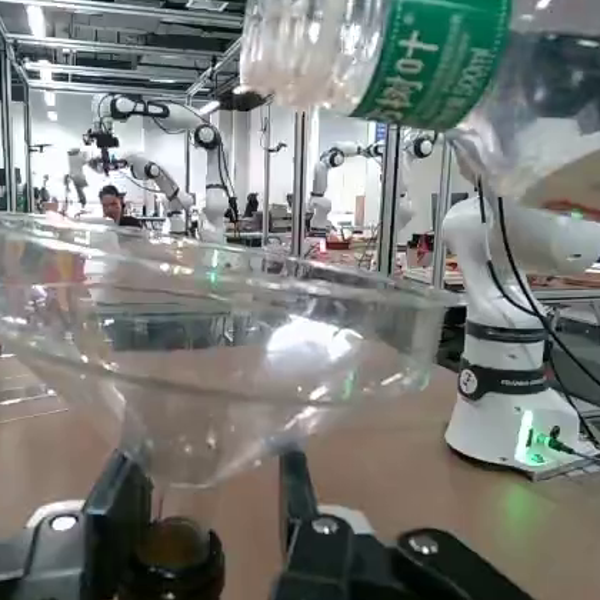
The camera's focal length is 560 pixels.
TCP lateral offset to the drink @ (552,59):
Right 115 mm.
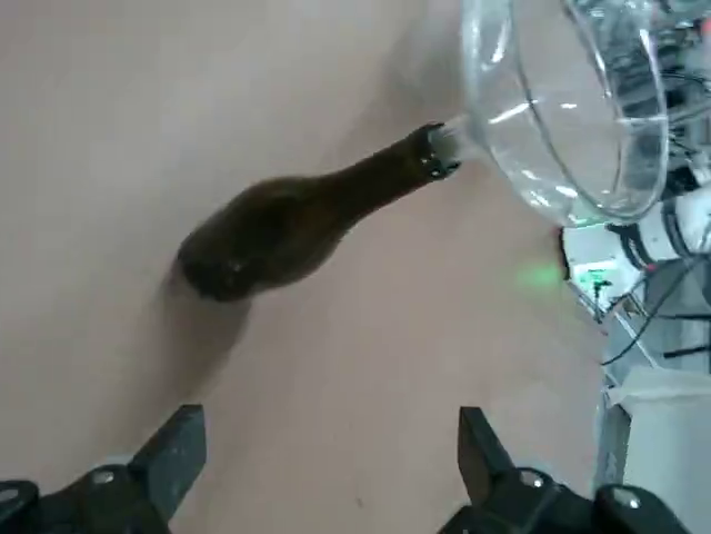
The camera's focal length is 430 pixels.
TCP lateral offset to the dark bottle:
Left 54 mm.
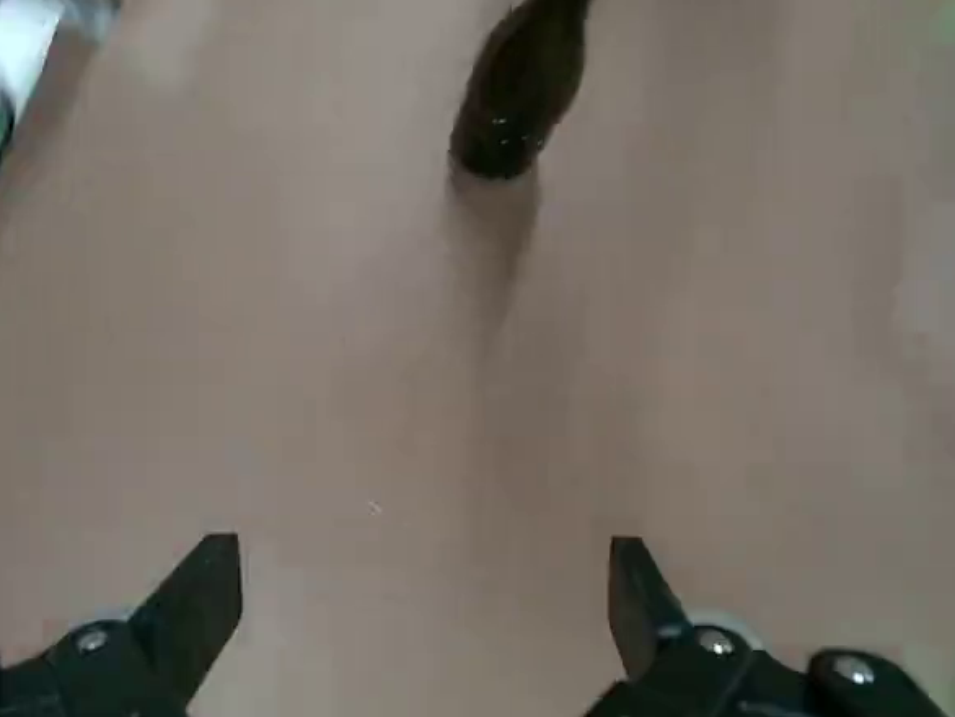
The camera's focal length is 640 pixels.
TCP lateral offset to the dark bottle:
Right 51 mm.
